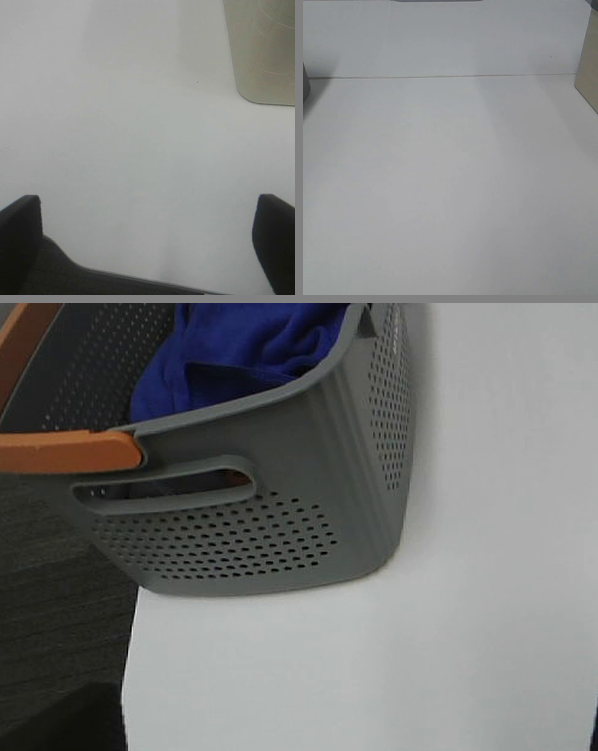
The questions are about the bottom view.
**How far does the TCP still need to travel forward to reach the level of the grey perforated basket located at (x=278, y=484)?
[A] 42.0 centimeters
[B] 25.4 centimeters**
[B]

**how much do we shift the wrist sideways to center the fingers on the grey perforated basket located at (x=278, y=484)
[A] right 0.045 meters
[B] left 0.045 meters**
[B]

